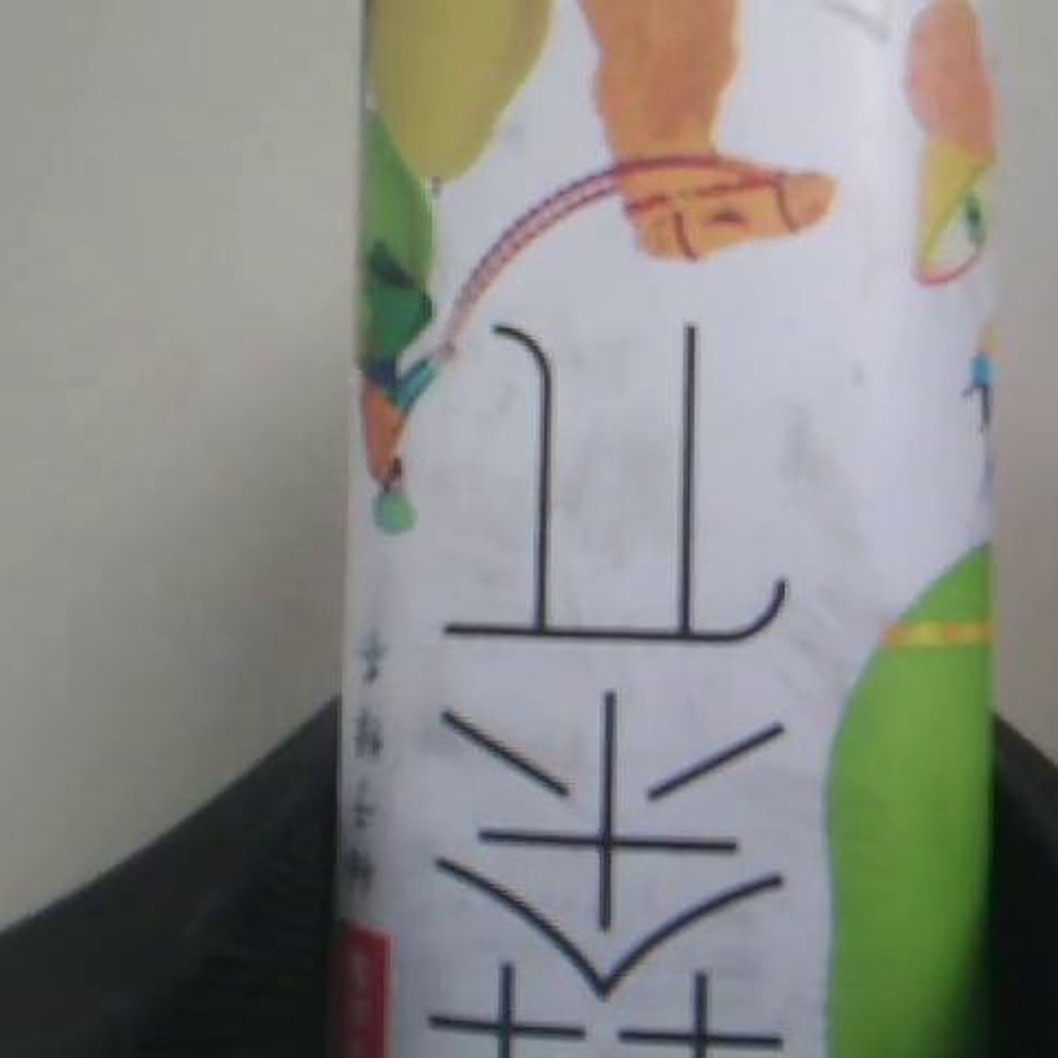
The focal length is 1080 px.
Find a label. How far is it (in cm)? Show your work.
Pixel: (666, 554)
Edges: (350, 527), (989, 531)
Size in pixels = sqrt((989 - 350)^2 + (531 - 527)^2) = 639 px
True size: about 5.3 cm
Distance from the camera = focal length * true size / size in pixels = 1080 * 5.3 / 639 = 9.0 cm
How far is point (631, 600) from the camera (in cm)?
8.3
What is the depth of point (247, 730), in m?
0.191
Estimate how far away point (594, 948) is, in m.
0.083
